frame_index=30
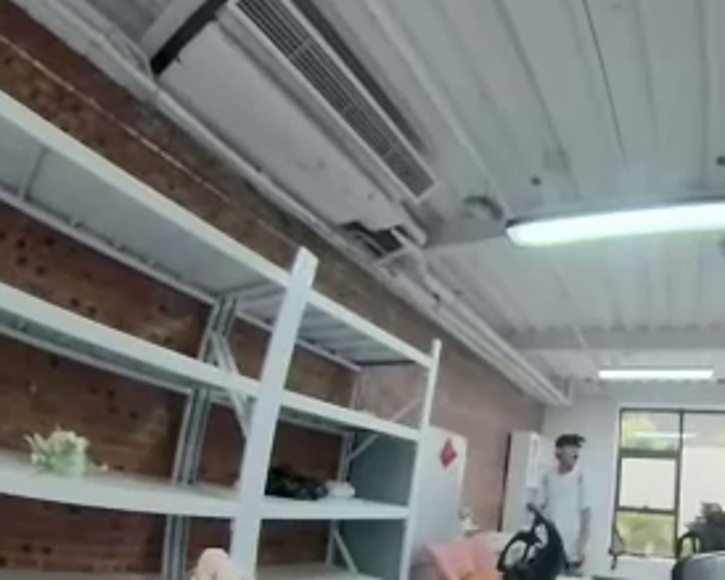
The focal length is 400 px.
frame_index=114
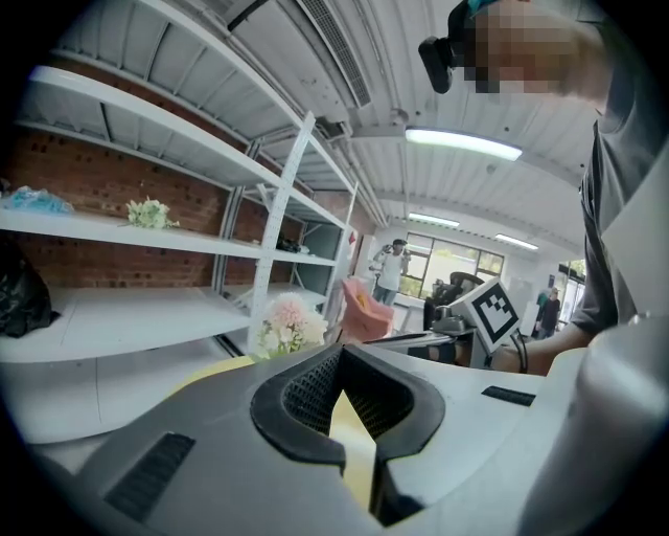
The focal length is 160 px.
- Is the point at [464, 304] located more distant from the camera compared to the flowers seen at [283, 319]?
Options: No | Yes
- No
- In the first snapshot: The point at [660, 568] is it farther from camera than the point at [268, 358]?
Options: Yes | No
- Yes
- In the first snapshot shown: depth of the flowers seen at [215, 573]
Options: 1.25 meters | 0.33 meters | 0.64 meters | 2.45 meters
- 0.64 meters
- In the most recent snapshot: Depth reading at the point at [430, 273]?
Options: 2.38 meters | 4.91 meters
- 4.91 meters
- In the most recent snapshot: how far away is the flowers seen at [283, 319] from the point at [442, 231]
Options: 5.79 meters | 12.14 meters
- 5.79 meters
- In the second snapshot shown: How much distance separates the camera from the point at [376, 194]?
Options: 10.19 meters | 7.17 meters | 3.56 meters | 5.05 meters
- 3.56 meters
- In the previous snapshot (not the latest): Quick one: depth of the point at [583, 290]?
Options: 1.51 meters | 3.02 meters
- 3.02 meters
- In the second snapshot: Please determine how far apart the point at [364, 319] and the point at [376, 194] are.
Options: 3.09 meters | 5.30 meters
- 3.09 meters
